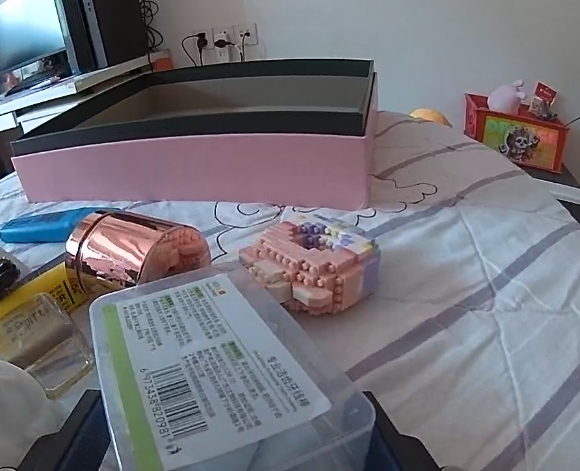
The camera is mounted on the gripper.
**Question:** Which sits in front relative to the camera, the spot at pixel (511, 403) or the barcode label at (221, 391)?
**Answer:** The barcode label at (221, 391).

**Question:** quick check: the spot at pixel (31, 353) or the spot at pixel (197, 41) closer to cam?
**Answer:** The spot at pixel (31, 353).

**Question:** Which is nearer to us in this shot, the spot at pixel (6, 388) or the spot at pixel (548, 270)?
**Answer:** The spot at pixel (6, 388).

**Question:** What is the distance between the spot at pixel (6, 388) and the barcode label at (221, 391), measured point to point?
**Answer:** Approximately 6.6 cm.

